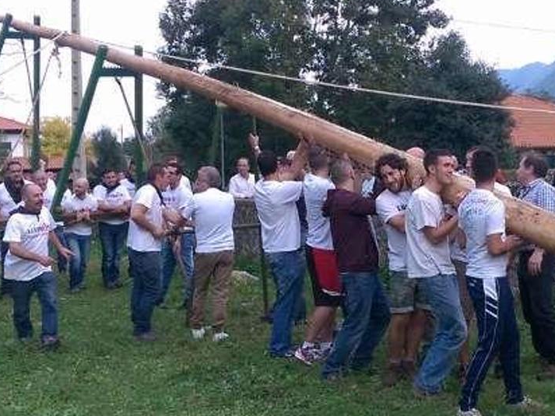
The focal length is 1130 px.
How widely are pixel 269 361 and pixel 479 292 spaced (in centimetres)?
244

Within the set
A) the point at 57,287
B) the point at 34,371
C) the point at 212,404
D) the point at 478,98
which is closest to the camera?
the point at 212,404

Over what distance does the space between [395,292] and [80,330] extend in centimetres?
416

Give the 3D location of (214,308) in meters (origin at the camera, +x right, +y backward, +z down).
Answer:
(-0.56, -10.16, 0.90)

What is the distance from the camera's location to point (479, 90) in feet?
102

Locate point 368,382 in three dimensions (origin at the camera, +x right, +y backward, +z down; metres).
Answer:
(0.66, -8.13, 1.27)

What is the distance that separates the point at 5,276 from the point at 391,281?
147 inches

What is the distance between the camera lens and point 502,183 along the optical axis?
872 cm

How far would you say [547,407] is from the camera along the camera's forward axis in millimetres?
7280

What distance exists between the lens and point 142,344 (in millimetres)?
10245

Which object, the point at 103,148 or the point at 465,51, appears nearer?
the point at 465,51

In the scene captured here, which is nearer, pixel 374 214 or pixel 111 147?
pixel 374 214

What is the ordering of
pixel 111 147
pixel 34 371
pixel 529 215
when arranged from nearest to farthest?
pixel 529 215, pixel 34 371, pixel 111 147

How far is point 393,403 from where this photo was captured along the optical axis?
7.42 m

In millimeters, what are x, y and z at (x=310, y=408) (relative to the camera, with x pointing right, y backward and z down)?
(216, -7426, 1324)

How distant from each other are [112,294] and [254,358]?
5091 mm

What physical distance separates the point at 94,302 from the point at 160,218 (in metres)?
2.99

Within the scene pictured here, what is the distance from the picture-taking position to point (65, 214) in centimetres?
1333

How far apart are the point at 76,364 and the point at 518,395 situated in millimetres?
3878

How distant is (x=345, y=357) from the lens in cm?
823

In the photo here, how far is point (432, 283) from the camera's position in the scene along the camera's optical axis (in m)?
7.45

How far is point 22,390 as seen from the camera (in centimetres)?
837
